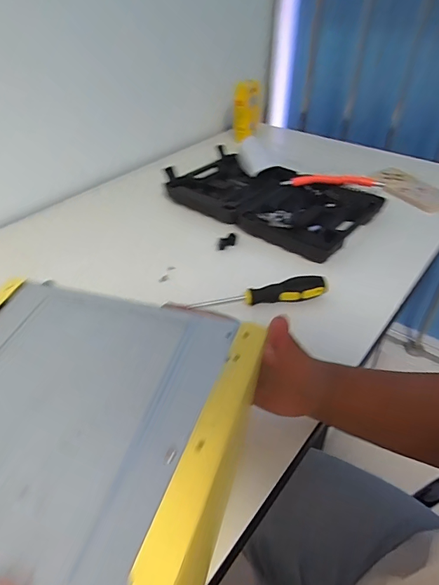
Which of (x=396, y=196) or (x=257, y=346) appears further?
(x=396, y=196)

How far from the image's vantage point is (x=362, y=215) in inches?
27.04

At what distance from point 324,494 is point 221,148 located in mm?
688

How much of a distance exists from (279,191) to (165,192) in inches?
8.37

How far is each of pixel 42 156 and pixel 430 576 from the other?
1453 millimetres

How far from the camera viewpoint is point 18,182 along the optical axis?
1359 mm

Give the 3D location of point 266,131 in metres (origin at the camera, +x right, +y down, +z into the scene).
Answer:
(0.132, -0.456, 1.129)

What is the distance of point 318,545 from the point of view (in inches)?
18.57

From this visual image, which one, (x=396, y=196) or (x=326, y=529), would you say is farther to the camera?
(x=396, y=196)

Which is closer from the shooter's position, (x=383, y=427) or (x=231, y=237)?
(x=383, y=427)

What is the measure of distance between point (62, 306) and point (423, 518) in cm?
50.6

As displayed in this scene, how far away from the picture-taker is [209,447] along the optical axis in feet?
0.651

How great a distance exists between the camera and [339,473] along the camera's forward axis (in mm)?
556

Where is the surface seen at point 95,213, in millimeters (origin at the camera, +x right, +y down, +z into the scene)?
(-224, -143, 722)

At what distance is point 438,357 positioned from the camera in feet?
4.365

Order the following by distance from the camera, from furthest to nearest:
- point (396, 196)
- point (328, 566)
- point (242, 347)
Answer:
1. point (396, 196)
2. point (328, 566)
3. point (242, 347)

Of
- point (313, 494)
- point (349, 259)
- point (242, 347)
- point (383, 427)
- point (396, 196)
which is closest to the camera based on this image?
point (242, 347)

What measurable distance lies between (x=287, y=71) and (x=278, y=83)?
0.102 m

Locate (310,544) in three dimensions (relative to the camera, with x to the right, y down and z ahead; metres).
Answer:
(0.108, 0.301, 0.476)

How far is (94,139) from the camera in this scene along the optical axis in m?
1.332

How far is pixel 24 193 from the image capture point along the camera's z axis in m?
1.388

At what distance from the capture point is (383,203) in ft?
2.313

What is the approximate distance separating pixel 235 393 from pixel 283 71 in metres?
1.643
